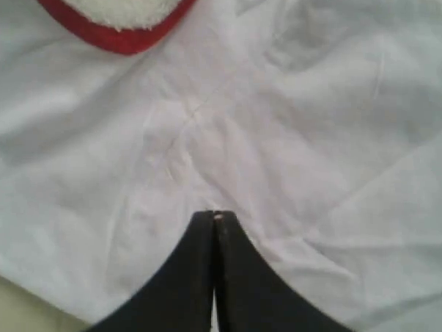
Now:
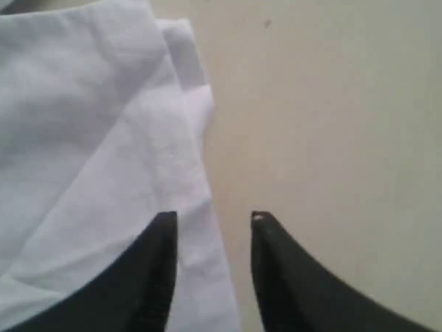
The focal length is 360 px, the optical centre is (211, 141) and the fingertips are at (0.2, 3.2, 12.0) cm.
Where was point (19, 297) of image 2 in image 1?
[309, 262]
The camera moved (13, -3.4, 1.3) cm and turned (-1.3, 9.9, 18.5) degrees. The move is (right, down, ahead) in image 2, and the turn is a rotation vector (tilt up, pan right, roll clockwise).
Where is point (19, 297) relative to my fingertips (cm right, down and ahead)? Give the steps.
Same point in image 1: (309, 262)
Lens distortion: small
Corrected for the turn = (309, 262) rotated by (1.3, -9.9, -18.5) degrees = (275, 223)
Shift in x = 275 − 19 = 256 px
Pixels from centre = 275 − 211 = 64 px
Depth = (focal length × move right − pixels from centre × move ahead) ÷ shift = (360 × 13 − 64 × 1.3) ÷ 256 = (4680 − 83.2) ÷ 256 = 4596.8 ÷ 256 = 18.0 cm
Right of the camera = (x − centre x) × depth ÷ focal length = (19 − 211) × 18.0 ÷ 360 = -9.6 cm
Down from the camera = (y − centre y) × depth ÷ focal length = (297 − 141) × 18.0 ÷ 360 = 7.8 cm
From the fingertips = (right, down, depth) − fingertips = (-9.6, 7.8, 18.0) − (0.2, 3.2, 12.0) = (-9.8, 4.6, 6.0) cm
Between the fingers? no
